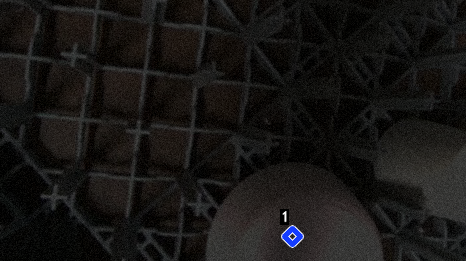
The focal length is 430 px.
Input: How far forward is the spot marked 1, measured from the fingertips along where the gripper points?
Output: About 11.7 cm along the axis.
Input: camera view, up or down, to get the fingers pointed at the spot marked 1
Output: Down from the camera's view.
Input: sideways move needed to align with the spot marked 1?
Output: Estimate: 1.5 cm right.
